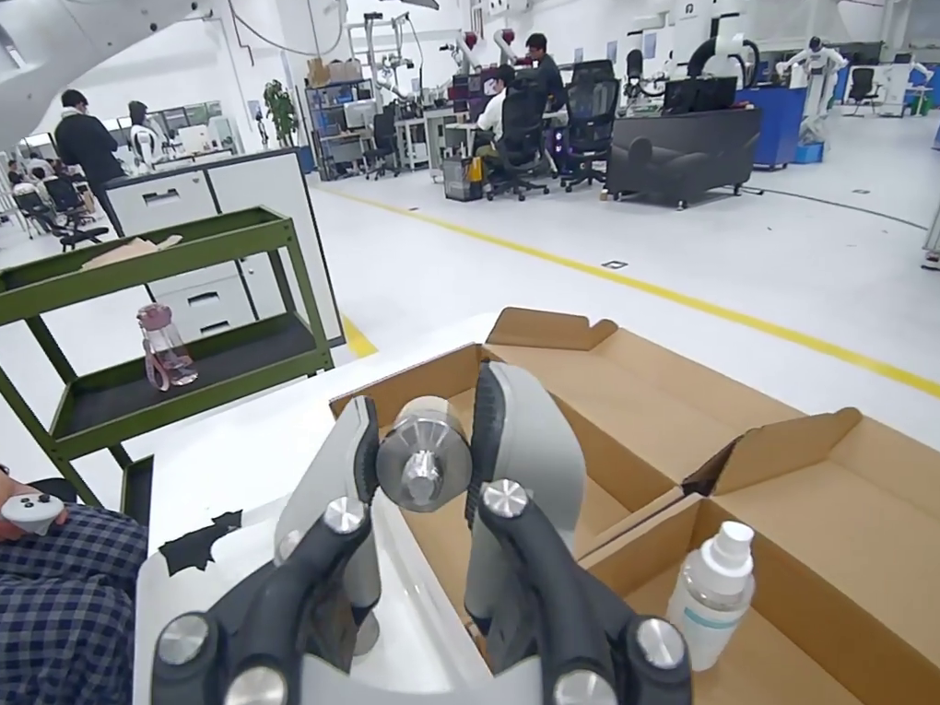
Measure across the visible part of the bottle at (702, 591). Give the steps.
Real size ~ 4.2 cm
Endpoints: (677, 582), (748, 609)
Size in pixels = sqrt((748 - 677)**2 + (609 - 582)**2) = 76 px
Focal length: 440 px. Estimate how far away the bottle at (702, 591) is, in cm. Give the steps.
Depth = focal length * real size / size in pixels = 440 * 4.2 / 76 = 24.3 cm
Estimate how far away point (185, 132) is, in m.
5.67
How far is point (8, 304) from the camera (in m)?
0.78
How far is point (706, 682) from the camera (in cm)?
29.0
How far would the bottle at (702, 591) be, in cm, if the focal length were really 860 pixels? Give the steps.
Depth = focal length * real size / size in pixels = 860 * 4.2 / 76 = 47.5 cm
